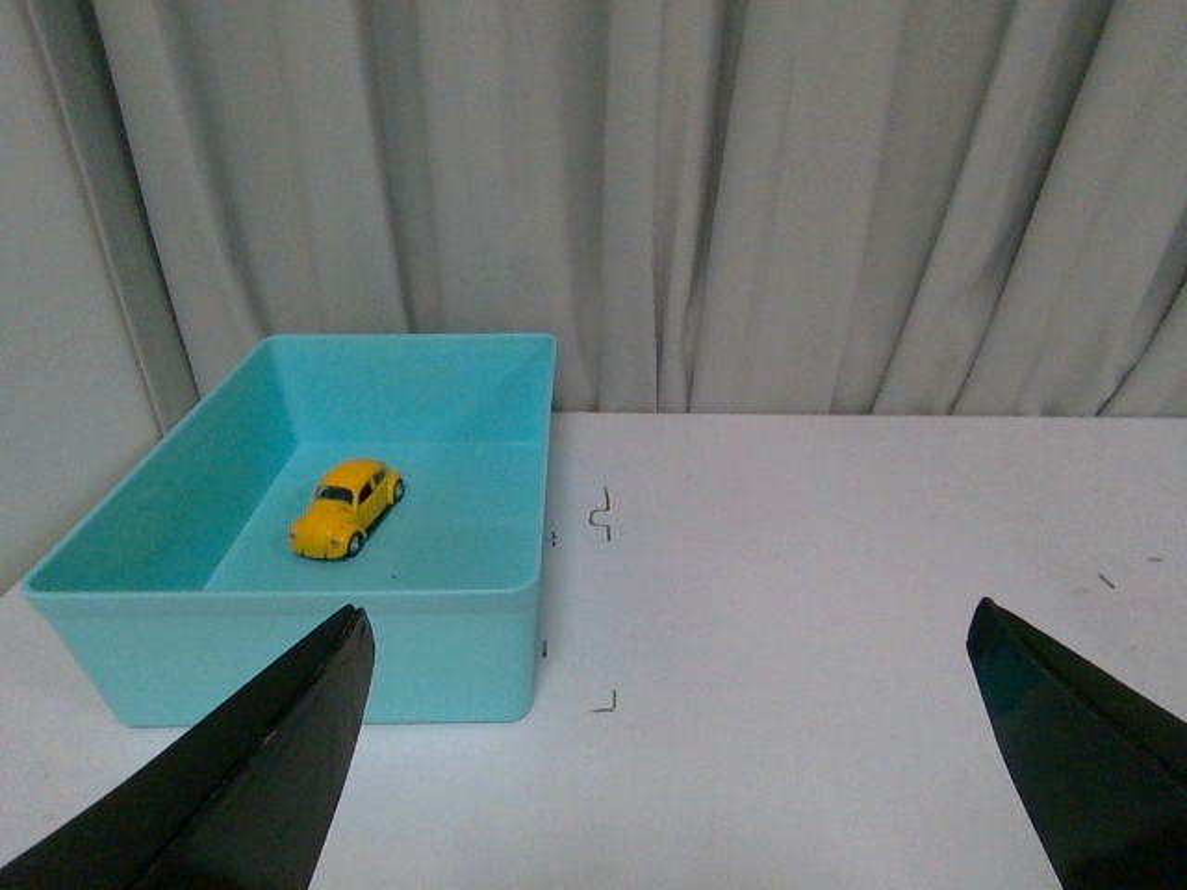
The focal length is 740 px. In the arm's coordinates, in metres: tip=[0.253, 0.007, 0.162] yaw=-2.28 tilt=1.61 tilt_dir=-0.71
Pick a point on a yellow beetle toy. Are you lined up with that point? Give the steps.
Yellow beetle toy: pixel (347, 510)
Where the gripper would land if lowered vertically: below the picture
Gap right in the picture ≈ -0.169 m
Gap up in the picture ≈ 0.345 m
Picture right, in the arm's axes = (cos(yaw), sin(yaw)) = (cos(-2.28), sin(-2.28)) = (-0.651, -0.759)
Picture up, in the arm's axes = (-sin(yaw), cos(yaw)) = (0.759, -0.651)
Move = gap right * picture right + gap up * picture up = -0.169 * (-0.651, -0.759) + 0.345 * (0.759, -0.651) = (0.372, -0.096) m
Target = tip + move = (0.253, 0.007) + (0.372, -0.096) = (0.625, -0.089) m
Length of the move = sqrt(0.372^2 + (-0.096)^2) = 0.384 m
Lined up (within 0.02 m)? 0.384 >= 0.02, so no
